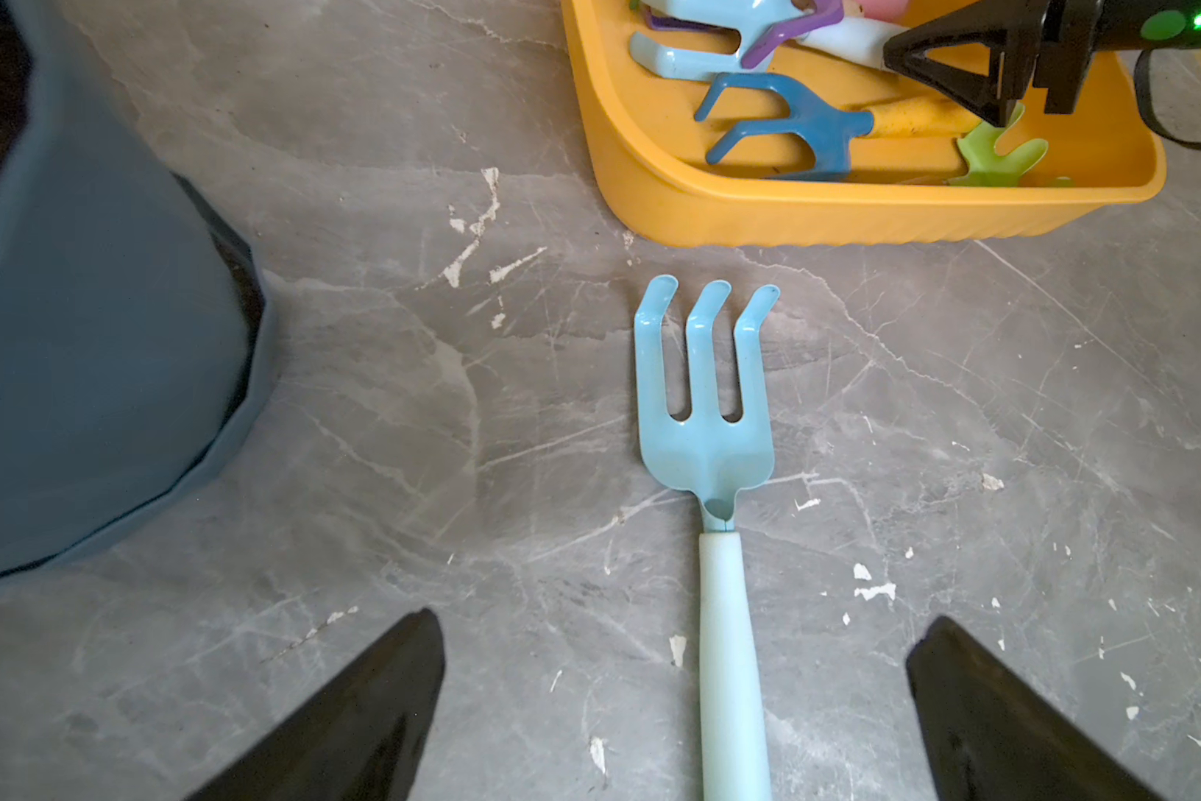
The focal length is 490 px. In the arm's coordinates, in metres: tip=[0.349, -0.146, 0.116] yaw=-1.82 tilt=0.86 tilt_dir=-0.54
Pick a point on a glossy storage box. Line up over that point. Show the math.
Glossy storage box: pixel (686, 203)
Spot straight below the gripper: (579, 597)
Error right in the picture ≈ 0.027 m
Error up in the picture ≈ 0.141 m
Picture right, in the arm's axes = (cos(yaw), sin(yaw)) = (cos(-1.82), sin(-1.82)) = (-0.247, -0.969)
Picture up, in the arm's axes = (-sin(yaw), cos(yaw)) = (0.969, -0.247)
Move = error right · picture right + error up · picture up = 0.027 · (-0.247, -0.969) + 0.141 · (0.969, -0.247) = (0.130, -0.061) m
New position = tip + move = (0.349, -0.146) + (0.130, -0.061) = (0.479, -0.207) m
Distance to move = √(0.130² + (-0.061)²) = 0.144 m
Lined up already (within 0.02 m)? 0.144 ≥ 0.02, so no
